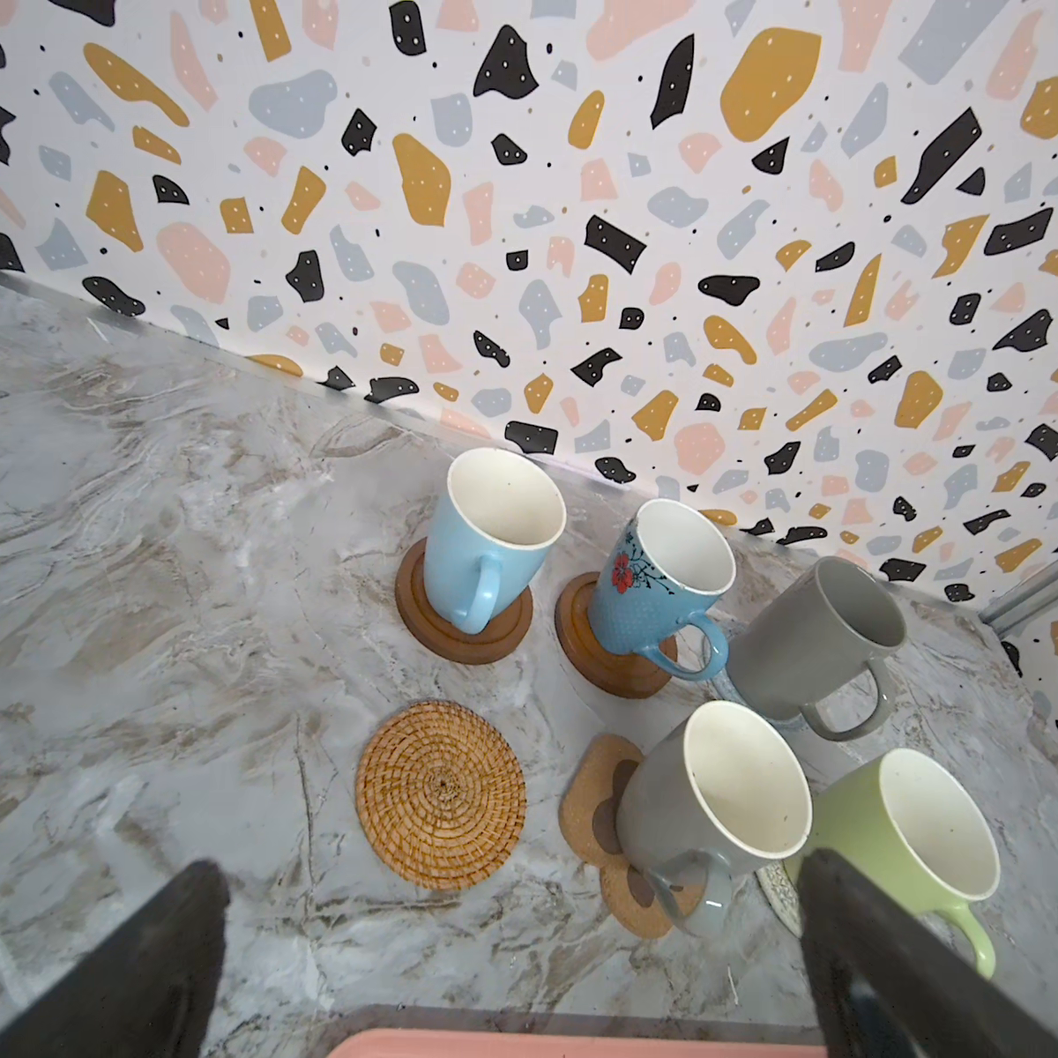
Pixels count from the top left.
What's your best estimate of how long the light blue mug at column 487, row 556 is?
117 mm
Does the rattan coaster at column 440, row 780 surpass 44 mm in width? Reply YES or NO.
YES
Not the length, the width: how wide is the light blue mug at column 487, row 556?
73 mm
What is the distance between the grey mug at column 833, row 626 and the brown wooden disc at column 463, row 655, measured point to point?
267 mm
I need the actual distance from the rattan coaster at column 440, row 780 to the light blue mug at column 487, row 556, not the on-screen one.
132 mm
